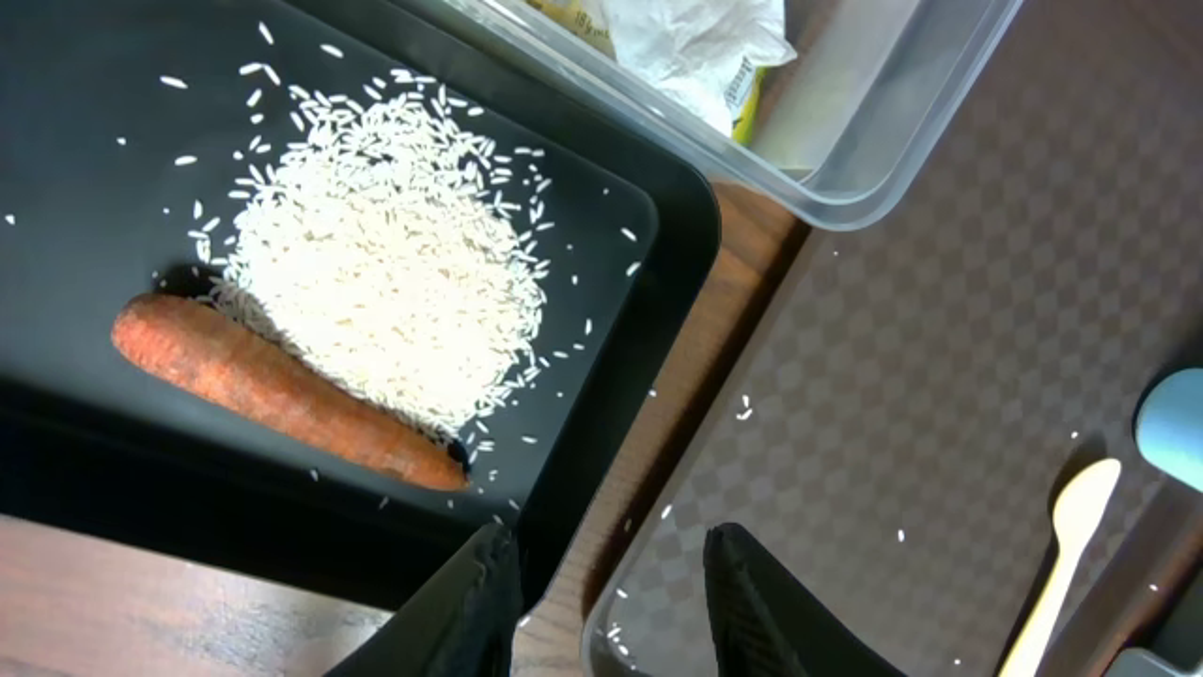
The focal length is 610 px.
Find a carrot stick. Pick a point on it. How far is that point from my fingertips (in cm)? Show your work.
Where the fingertips would meet: at (600, 555), depth ≈ 9.5 cm
Carrot stick: at (181, 341), depth ≈ 19.2 cm
Forward = object depth - fingertip depth = 19.2 - 9.5 = 9.7 cm
Right of the fingertips ≈ -13.4 cm
Down from the fingertips ≈ -3.3 cm
Distance = sqrt(forward^2 + right^2 + down^2) = sqrt(9.7^2 + (-13.4)^2 + (-3.3)^2) = 16.9 cm
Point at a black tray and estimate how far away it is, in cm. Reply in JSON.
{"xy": [136, 467], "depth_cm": 21.9}
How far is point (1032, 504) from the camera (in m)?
0.327
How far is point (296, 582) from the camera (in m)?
0.211
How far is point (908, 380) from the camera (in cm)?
29.0
